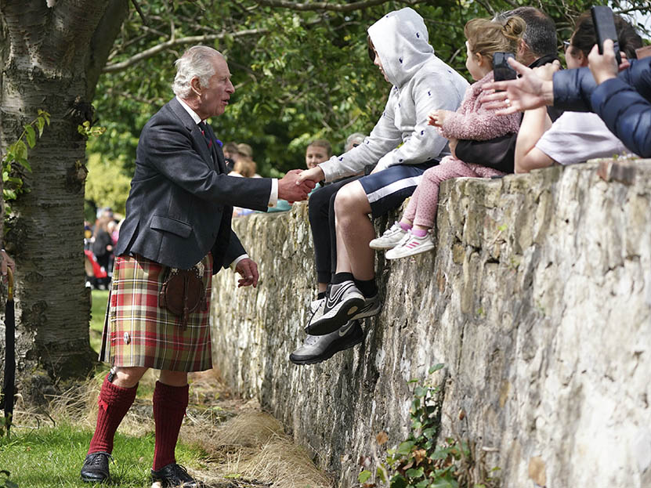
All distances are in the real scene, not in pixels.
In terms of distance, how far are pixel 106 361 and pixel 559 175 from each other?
16.4 ft

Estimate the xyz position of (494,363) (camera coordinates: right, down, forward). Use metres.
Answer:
(0.57, 0.40, 6.12)

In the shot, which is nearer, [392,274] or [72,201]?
[392,274]

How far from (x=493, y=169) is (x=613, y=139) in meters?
1.29

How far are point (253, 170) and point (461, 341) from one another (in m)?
14.5

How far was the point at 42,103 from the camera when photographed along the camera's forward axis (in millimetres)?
13323

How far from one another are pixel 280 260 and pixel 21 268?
6.28ft

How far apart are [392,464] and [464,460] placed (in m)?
1.01

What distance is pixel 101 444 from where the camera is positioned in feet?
31.6

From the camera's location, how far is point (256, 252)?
15.8 metres

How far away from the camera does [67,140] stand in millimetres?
13542

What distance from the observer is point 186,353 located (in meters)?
9.73

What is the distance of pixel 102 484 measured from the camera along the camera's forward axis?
9450 mm

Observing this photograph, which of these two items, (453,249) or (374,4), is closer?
(453,249)

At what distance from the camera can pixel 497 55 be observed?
21.9 ft

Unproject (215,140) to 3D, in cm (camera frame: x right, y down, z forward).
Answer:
(-62, -58, 1025)

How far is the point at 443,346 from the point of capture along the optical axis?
712cm

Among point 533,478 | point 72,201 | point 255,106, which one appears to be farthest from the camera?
point 255,106

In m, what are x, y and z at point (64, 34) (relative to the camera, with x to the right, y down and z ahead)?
(-1.87, -1.51, 13.10)

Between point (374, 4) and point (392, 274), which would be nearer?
point (392, 274)

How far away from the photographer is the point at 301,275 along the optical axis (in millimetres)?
12109

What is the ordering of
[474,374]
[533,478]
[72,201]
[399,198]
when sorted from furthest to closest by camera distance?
[72,201], [399,198], [474,374], [533,478]

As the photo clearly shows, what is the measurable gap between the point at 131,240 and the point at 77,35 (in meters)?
4.26
